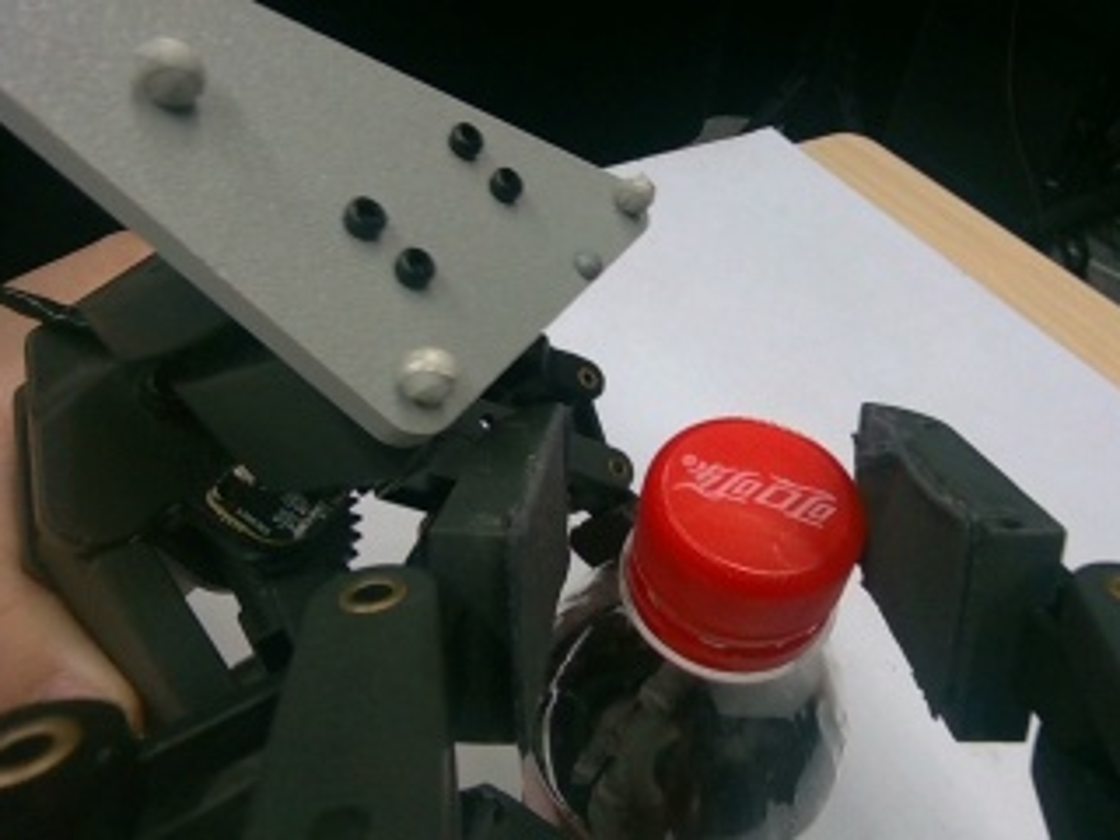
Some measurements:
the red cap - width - 2.7 centimetres
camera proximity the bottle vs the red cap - The red cap
